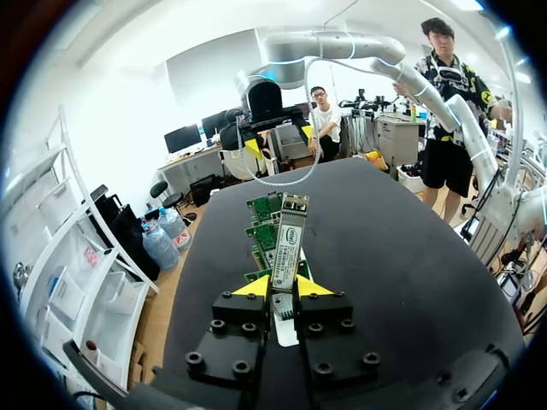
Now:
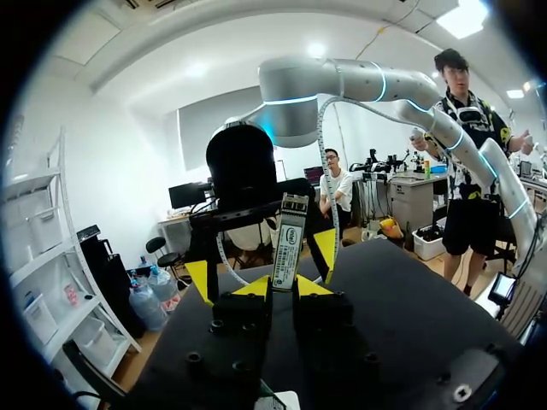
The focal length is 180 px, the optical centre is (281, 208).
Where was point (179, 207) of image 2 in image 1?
[176, 150]
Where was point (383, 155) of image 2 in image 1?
[371, 95]
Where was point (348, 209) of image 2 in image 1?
[337, 140]
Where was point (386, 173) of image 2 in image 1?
[374, 112]
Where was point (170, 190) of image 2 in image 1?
[166, 136]
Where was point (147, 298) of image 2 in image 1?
[159, 237]
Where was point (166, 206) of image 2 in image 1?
[163, 152]
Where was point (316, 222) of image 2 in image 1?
[302, 123]
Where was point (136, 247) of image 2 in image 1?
[141, 194]
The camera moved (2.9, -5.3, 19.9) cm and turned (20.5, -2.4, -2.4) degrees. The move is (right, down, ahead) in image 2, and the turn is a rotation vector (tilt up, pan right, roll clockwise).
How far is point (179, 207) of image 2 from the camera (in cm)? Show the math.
In image 1: (176, 150)
Lens distortion: too large to triangulate
Estimated depth ~ 254.0 cm
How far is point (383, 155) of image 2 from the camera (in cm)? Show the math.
In image 1: (371, 95)
Lens distortion: too large to triangulate
Estimated depth ~ 264.4 cm
